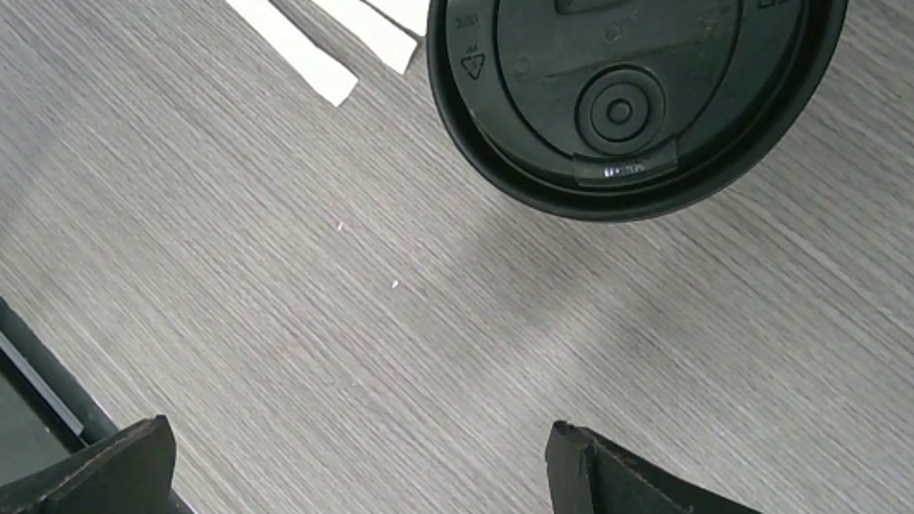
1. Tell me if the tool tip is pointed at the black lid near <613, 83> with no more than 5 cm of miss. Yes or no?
No
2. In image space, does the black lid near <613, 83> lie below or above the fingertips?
Above
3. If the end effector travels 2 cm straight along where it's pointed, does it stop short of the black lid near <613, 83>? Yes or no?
Yes
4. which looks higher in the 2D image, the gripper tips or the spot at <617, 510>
The gripper tips
